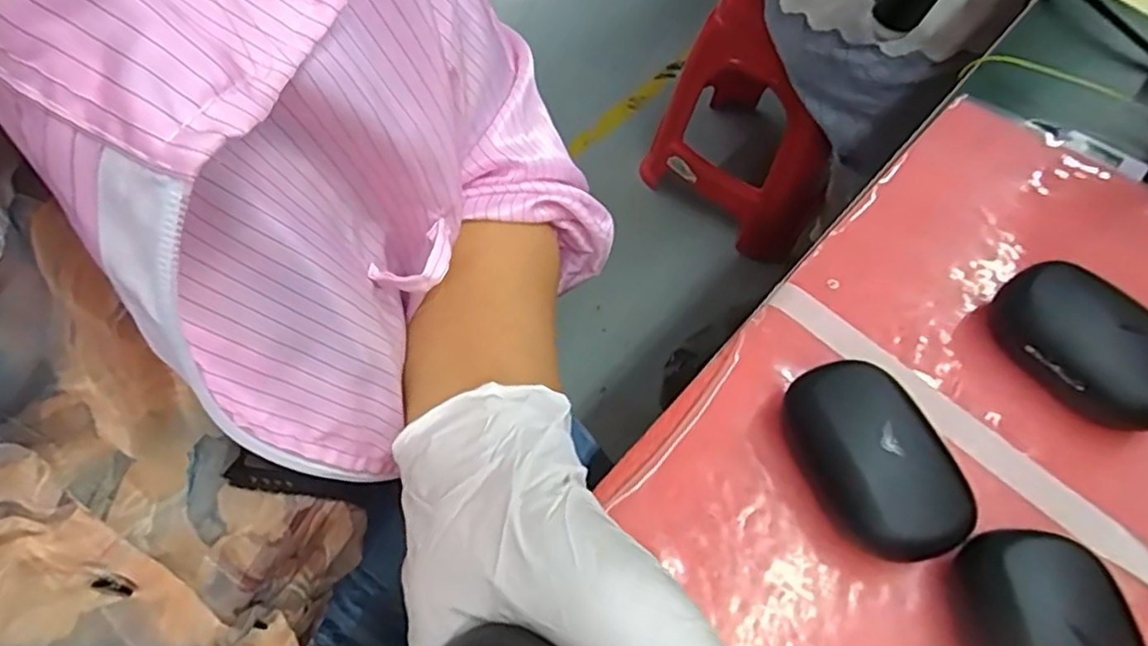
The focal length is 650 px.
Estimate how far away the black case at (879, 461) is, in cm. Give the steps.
Opposite edges: (812, 368), (942, 555)
True size ≈ 10.1 cm
Size in pixels = √((942 − 812)² + (555 − 368)²) = 228 px
Depth = focal length × true size / size in pixels = 650 × 10.1 / 228 = 28.8 cm
